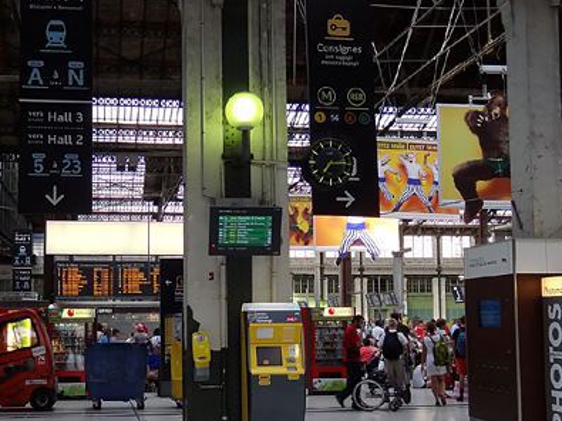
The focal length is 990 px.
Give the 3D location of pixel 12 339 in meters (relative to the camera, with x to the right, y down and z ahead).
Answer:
(-4.70, 2.25, 17.43)

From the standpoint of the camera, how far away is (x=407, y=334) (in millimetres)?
20234

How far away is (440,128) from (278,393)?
752 centimetres

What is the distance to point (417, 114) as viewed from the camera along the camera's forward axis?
1014 inches

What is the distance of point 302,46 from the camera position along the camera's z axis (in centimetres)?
2144

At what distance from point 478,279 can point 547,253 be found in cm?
132

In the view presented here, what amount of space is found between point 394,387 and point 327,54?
652cm

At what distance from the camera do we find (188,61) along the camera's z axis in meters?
11.9

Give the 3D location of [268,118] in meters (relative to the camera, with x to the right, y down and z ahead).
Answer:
(-0.15, -1.11, 11.98)

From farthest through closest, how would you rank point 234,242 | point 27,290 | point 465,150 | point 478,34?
point 27,290 → point 478,34 → point 465,150 → point 234,242

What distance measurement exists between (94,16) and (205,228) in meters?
8.20

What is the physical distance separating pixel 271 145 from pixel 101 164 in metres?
20.4

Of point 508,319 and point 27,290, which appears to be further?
point 27,290

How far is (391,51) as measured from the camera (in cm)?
2178

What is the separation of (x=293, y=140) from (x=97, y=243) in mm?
8370

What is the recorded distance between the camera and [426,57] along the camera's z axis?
21688 millimetres

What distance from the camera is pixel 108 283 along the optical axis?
21227mm

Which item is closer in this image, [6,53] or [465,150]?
[465,150]

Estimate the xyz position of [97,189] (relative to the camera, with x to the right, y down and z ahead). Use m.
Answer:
(-6.76, -0.76, 36.56)

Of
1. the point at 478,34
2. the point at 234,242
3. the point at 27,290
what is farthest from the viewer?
the point at 27,290

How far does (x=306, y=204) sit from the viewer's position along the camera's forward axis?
78.1 ft

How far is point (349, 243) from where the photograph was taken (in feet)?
75.1

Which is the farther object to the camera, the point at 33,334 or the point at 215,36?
the point at 33,334
